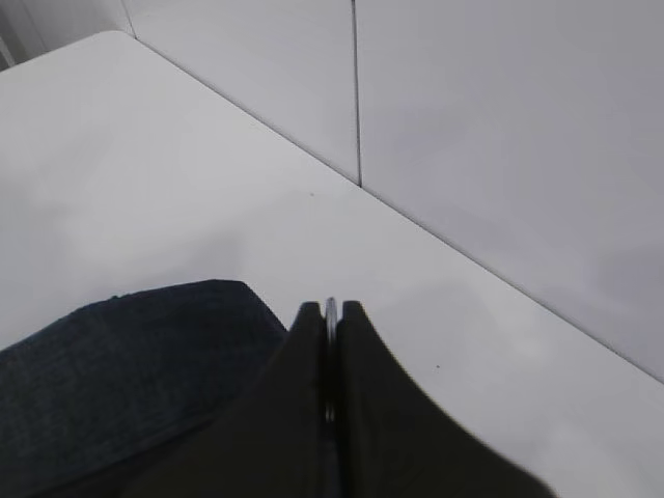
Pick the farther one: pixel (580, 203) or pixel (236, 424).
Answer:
pixel (580, 203)
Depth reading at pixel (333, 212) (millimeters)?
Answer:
~442 mm
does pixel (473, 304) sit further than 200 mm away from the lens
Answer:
yes
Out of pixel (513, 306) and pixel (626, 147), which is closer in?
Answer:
pixel (626, 147)
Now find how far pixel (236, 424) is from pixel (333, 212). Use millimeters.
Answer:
~372 mm
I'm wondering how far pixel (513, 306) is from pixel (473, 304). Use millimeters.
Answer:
~27 mm
